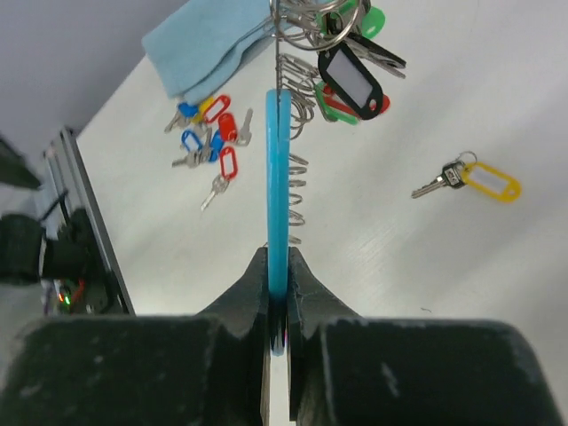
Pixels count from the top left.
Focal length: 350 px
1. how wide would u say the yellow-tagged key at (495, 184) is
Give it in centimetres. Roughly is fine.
2
